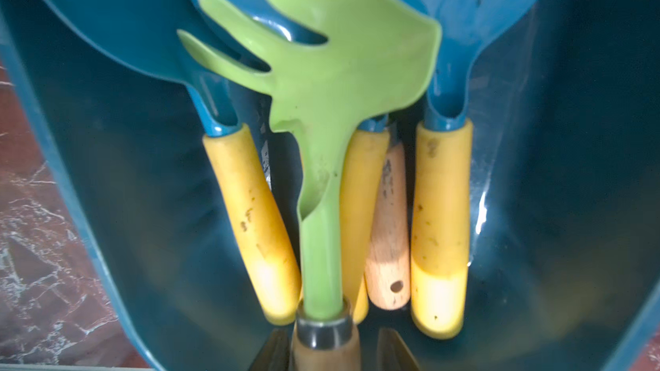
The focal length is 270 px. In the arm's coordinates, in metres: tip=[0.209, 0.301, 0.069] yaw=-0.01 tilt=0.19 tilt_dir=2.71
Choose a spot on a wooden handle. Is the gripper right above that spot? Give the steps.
Wooden handle: at (387, 263)
Where the gripper would land: (351, 247)
Error right in the image ≈ 0.019 m
Error up in the image ≈ 0.010 m, ignoring height (the point only appears below the landing spot because of the viewpoint)
Image right, in the arm's axes = (cos(yaw), sin(yaw)) = (cos(-0.01), sin(-0.01)) = (1.000, -0.010)
Image up, in the arm's axes = (-sin(yaw), cos(yaw)) = (0.010, 1.000)
Move = error right × image right + error up × image up = 0.019 × (1.000, -0.010) + 0.010 × (0.010, 1.000) = (0.019, 0.010) m
Target = tip + move = (0.209, 0.301) + (0.019, 0.010) = (0.228, 0.311) m
Distance to move = √(0.019² + 0.010²) = 0.021 m
Lined up (within 0.02 m)? 0.021 ≥ 0.02, so no
